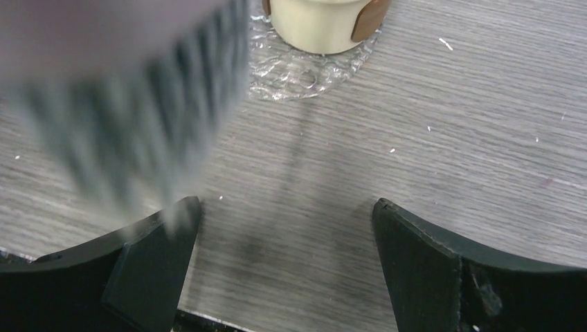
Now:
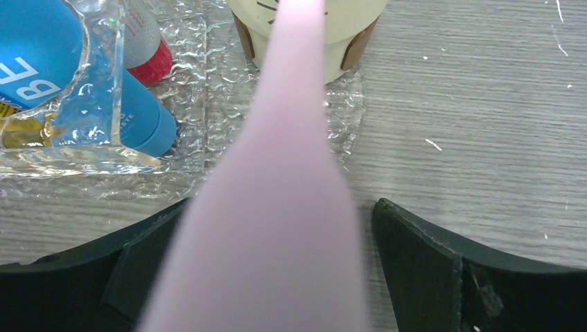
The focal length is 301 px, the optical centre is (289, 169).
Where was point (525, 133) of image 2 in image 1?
[538, 47]
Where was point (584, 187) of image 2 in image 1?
[585, 103]
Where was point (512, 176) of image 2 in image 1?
[516, 83]
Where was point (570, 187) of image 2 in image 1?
[571, 101]
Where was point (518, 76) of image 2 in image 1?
out of view
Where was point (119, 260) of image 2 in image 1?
on the gripper
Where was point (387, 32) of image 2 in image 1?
out of view
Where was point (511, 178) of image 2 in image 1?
[514, 84]
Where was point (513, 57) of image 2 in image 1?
out of view
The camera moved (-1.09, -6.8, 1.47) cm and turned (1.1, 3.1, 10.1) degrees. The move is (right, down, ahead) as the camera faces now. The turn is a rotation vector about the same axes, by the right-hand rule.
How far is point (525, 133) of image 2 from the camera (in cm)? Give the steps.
Match in image 1: (538, 47)
Lens distortion: small
Corrected for the turn = (538, 47) rotated by (-1.1, -3.1, -10.1) degrees = (487, 20)
Disparity in y = 20 - 133 = -113 px
Pixels from centre = 20 - 169 = -149 px
Depth = (focal length * move down - pixels from centre * move ahead) / disparity = (301 * (-6.8) - (-149) * 1.47) / (-113) = (-2046.8 - (-219.03)) / (-113) = -1827.77 / (-113) = 16.2 cm
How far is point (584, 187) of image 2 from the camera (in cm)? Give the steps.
Match in image 1: (585, 103)
Lens distortion: small
Corrected for the turn = (585, 103) rotated by (-1.1, -3.1, -10.1) degrees = (539, 65)
Disparity in y = 65 - 187 = -122 px
Pixels from centre = 65 - 169 = -104 px
Depth = (focal length * move down - pixels from centre * move ahead) / disparity = (301 * (-6.8) - (-104) * 1.47) / (-122) = (-2046.8 - (-152.88)) / (-122) = -1893.92 / (-122) = 15.5 cm
